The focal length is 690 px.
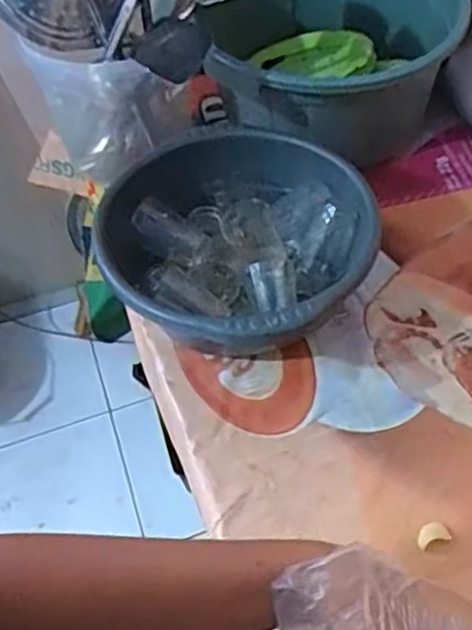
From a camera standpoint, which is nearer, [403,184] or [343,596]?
[343,596]

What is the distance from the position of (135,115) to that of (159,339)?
39.0 centimetres

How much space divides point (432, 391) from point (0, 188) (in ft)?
4.461

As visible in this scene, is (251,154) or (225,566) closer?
(225,566)

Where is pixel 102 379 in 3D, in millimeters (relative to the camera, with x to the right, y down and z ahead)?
(-343, 175, 1853)

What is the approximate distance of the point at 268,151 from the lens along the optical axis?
1.025 meters

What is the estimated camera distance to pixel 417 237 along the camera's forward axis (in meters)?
1.051

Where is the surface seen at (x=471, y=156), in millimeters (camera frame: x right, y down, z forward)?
(404, -268, 1161)

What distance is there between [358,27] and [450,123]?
0.862ft

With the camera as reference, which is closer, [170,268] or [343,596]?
[343,596]

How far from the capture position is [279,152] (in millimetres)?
1019

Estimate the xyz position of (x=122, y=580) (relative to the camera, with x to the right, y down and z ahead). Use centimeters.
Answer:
(-6.7, 16.1, 41.7)

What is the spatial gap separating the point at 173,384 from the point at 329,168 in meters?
0.371

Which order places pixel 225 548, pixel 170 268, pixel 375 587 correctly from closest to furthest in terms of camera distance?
1. pixel 375 587
2. pixel 225 548
3. pixel 170 268

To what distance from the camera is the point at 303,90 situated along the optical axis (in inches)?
40.05

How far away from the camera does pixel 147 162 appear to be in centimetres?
102.8

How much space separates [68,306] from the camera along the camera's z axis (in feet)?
6.706

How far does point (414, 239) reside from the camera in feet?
3.435

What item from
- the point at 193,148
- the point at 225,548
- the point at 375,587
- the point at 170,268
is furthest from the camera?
the point at 193,148

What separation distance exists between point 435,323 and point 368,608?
62.2 centimetres

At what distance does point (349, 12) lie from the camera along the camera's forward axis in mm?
1297

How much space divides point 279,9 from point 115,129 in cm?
39.8

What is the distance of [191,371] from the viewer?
0.937 m
